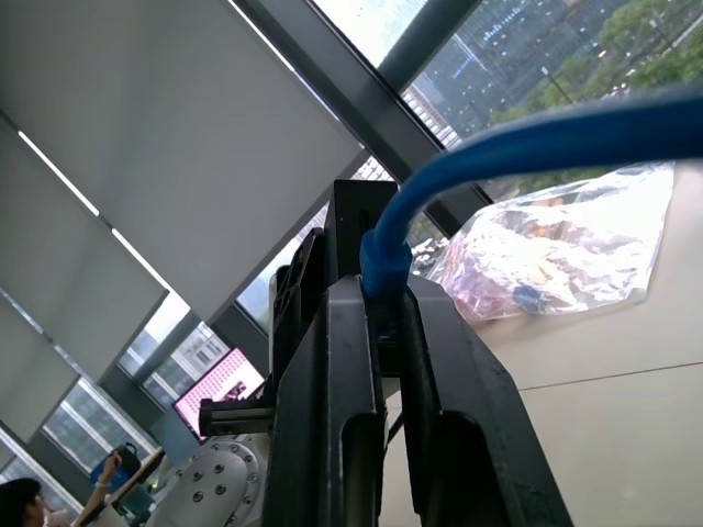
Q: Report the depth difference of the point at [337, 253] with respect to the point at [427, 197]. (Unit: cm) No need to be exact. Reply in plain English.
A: The gap is 7 cm.
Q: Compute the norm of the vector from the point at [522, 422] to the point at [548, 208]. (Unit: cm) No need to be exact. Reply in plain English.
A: 49 cm or so.
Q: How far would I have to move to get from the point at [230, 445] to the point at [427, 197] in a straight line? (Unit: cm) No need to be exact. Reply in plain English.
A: Approximately 23 cm.
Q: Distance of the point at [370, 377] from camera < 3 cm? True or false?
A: false
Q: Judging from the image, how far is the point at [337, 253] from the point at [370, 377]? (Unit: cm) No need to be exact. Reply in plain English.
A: 7 cm or so.
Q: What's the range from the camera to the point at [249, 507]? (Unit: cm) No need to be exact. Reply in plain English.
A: That's 23 cm.
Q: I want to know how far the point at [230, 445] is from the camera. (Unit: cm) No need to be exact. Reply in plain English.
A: 24 cm, roughly.
